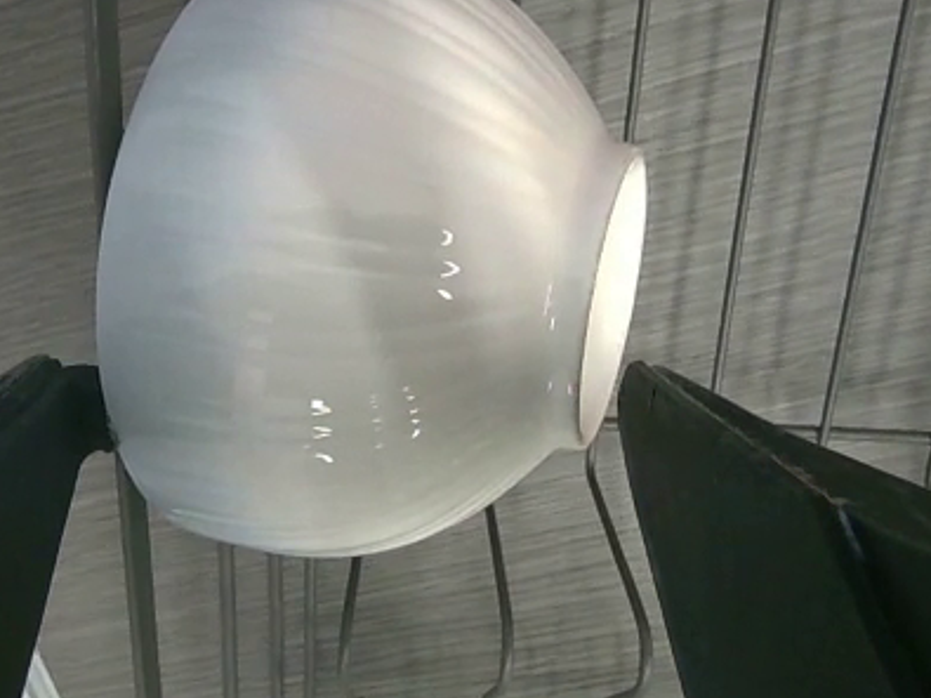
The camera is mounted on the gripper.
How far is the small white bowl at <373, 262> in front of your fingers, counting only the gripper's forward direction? 0.7 centimeters.
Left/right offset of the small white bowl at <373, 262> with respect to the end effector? 0.4 centimeters to the right.
